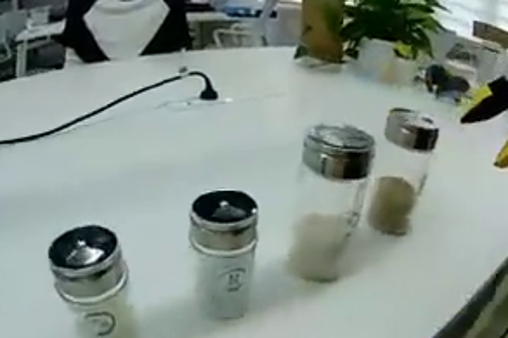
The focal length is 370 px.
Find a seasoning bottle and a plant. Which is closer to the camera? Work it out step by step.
Seasoning bottle: at (335, 165), depth ≈ 24.3 cm
Plant: at (394, 9), depth ≈ 87.3 cm
Comparison: 24.3 < 87.3
Closer to the camera: seasoning bottle
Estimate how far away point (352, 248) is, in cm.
34.2
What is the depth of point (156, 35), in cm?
119.7
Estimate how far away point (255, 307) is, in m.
0.278
